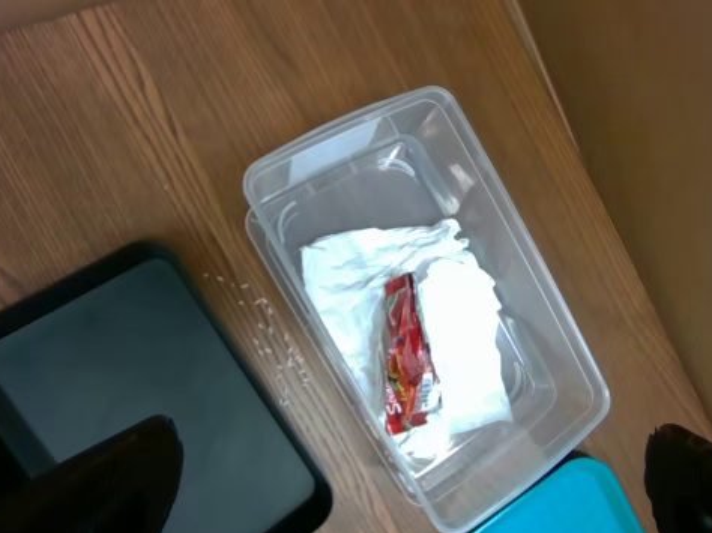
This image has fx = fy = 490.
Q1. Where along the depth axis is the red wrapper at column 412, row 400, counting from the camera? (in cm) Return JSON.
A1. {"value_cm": 41.0}

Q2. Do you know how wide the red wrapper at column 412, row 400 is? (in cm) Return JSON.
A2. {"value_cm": 3.7}

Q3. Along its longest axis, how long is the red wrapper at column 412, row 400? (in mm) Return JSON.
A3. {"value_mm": 130}

